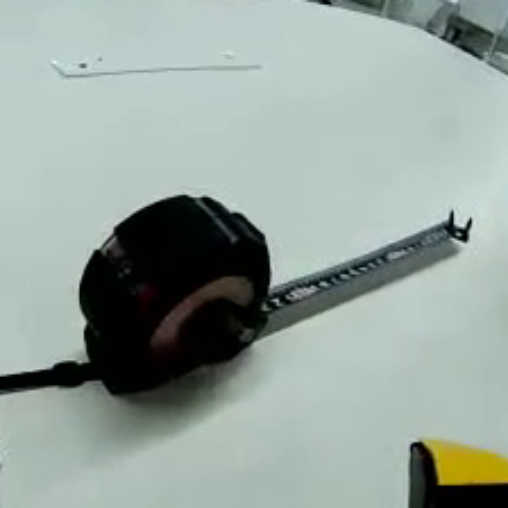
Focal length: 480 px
Is the case at (175, 293) narrower than 17 centimetres or not?
=> Yep
Horizontally in the image, is the case at (175, 293) on the left or the right of the blade at (366, 264)?
=> left
Look at the blade at (366, 264). Is the case at (175, 293) farther from the camera than that, or closer?
=> closer
